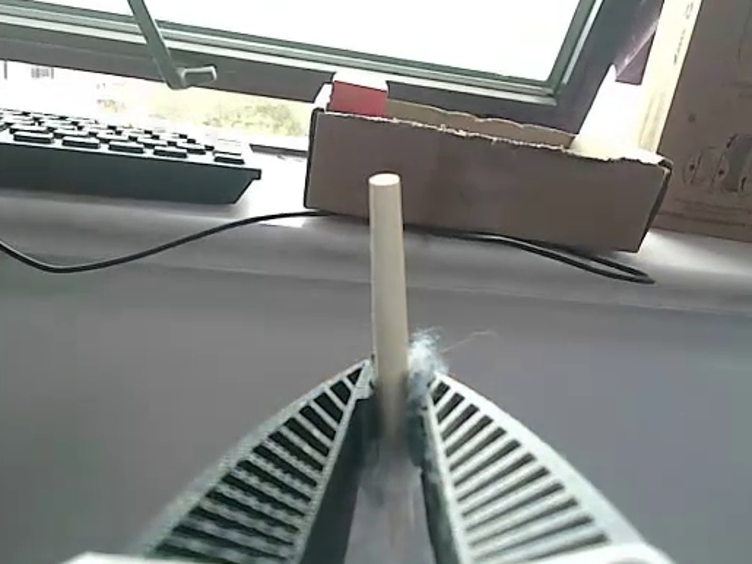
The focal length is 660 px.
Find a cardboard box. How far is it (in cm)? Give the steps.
Location: (485, 177)
Edge pixels: (310, 148), (659, 203)
Size in the image = sqrt((659 - 310)^2 + (203 - 148)^2) = 353 px
Real size ≈ 18.6 cm
Distance = focal length * real size / size in the image = 660 * 18.6 / 353 = 34.8 cm
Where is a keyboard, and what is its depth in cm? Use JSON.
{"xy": [85, 164], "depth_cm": 29.4}
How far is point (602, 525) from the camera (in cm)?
8.7
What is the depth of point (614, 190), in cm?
34.3
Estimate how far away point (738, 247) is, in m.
0.458
